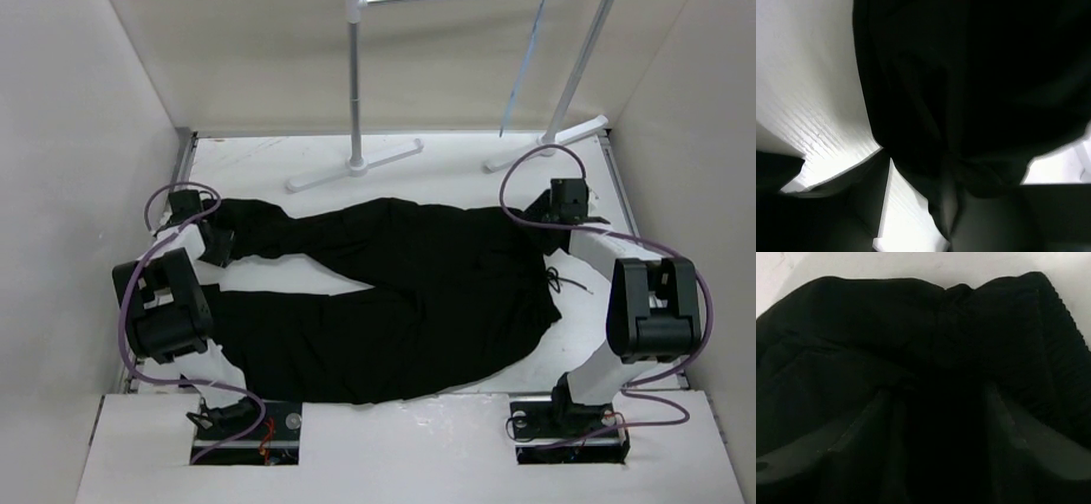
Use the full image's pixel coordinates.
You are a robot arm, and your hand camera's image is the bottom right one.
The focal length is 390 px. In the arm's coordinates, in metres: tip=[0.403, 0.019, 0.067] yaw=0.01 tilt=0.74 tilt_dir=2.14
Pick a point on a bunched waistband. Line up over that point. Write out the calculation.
Bunched waistband: pixel (1078, 377)
Where the gripper would land: (953, 379)
Error right in the picture ~ 0.048 m
Error up in the picture ~ 0.004 m
Picture right, in the arm's axes = (cos(yaw), sin(yaw)) = (cos(0.01), sin(0.01)) = (1.000, 0.010)
Picture up, in the arm's axes = (-sin(yaw), cos(yaw)) = (-0.010, 1.000)
Move = error right * picture right + error up * picture up = 0.048 * (1.000, 0.010) + 0.004 * (-0.010, 1.000) = (0.048, 0.004) m
New position = tip + move = (0.403, 0.019) + (0.048, 0.004) = (0.451, 0.023) m
Distance to move = sqrt(0.048**2 + 0.004**2) = 0.048 m
Already lined up (within 0.02 m)? 0.048 >= 0.02, so no
